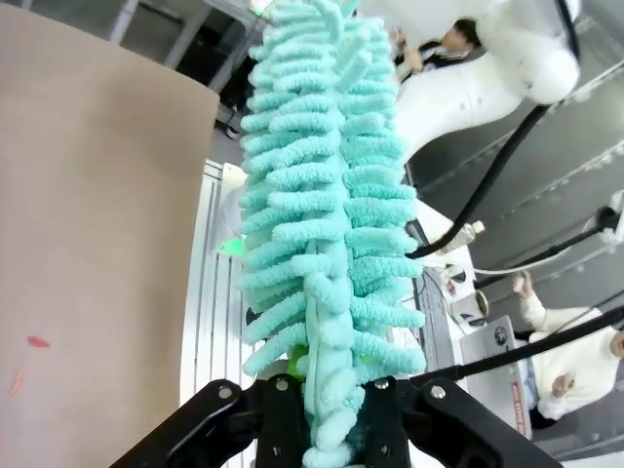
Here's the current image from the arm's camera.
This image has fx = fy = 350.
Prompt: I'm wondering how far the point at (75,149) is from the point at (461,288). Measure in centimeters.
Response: 114

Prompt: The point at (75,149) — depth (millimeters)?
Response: 441

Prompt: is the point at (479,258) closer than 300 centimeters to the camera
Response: Yes

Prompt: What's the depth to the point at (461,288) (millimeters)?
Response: 1114

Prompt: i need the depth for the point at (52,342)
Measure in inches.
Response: 13

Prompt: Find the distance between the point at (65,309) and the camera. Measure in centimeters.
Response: 35

